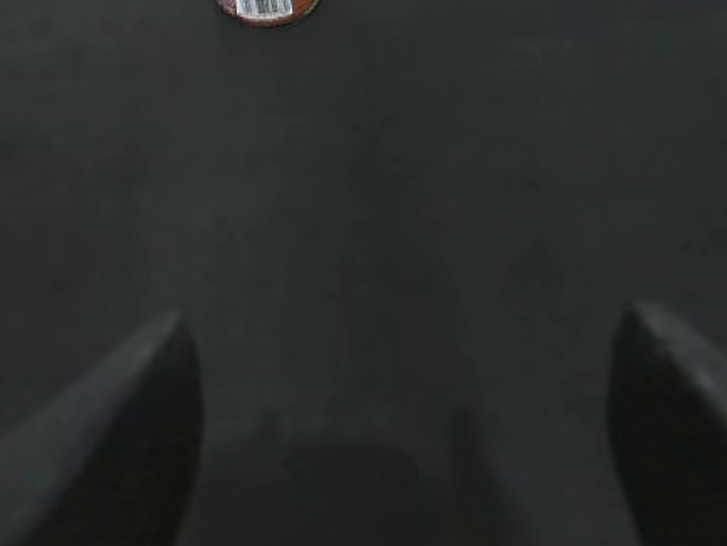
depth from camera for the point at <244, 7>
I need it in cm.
36.2 centimeters
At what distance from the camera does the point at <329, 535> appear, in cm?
26.0 centimeters
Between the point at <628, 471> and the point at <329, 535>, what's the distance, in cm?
16.6 centimeters
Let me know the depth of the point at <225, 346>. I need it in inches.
11.6 inches
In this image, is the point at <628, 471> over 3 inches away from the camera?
Yes
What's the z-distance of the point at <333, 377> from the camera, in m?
0.286 meters
